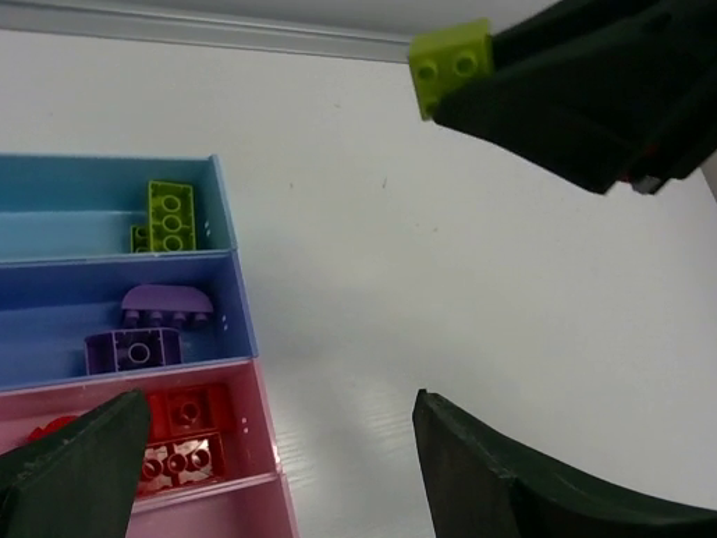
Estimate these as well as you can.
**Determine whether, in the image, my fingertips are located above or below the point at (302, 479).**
Above.

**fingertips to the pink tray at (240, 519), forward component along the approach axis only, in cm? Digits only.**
6.5

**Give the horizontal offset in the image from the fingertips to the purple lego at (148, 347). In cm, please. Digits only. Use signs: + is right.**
-9.5

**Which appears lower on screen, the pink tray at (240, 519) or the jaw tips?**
The pink tray at (240, 519).

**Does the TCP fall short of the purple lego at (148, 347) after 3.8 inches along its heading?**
Yep.

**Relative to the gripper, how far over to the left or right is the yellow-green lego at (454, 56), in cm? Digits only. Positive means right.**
6.9

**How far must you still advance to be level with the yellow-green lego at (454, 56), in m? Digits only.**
0.146

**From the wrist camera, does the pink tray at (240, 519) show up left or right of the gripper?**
left

